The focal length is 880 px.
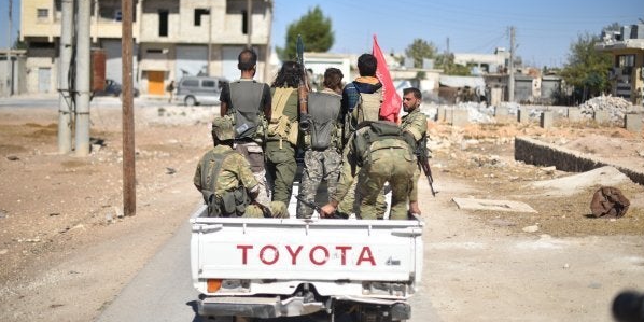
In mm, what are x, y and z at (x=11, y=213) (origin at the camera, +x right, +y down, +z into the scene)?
(-5694, 967, 16090)

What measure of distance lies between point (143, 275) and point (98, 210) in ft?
22.9

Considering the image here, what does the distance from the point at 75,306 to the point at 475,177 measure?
14851 millimetres

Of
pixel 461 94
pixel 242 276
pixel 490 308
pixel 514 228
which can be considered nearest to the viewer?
pixel 242 276

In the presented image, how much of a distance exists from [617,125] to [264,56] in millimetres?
40590

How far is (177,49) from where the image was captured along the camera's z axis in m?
75.9

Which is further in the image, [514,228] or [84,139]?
[84,139]

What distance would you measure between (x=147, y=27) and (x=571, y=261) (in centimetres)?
6865

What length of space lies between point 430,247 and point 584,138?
17.8 meters

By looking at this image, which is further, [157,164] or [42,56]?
[42,56]

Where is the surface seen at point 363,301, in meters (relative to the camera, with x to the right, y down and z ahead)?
(0.31, 1.04, 6.54)

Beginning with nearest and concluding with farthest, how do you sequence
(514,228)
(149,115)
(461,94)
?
1. (514,228)
2. (149,115)
3. (461,94)

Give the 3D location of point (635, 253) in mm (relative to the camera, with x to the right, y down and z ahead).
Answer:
(3943, 1163, 11027)

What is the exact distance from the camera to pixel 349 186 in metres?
7.53

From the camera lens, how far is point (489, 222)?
14.4 metres

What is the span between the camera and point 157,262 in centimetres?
1101

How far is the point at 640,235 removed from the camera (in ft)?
40.3

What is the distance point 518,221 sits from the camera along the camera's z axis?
14.3 meters

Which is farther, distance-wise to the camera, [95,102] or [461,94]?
[461,94]

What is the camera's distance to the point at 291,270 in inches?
260

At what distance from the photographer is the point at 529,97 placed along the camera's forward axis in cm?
7277

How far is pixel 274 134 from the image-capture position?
860 cm

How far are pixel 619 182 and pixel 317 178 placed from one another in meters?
10.1
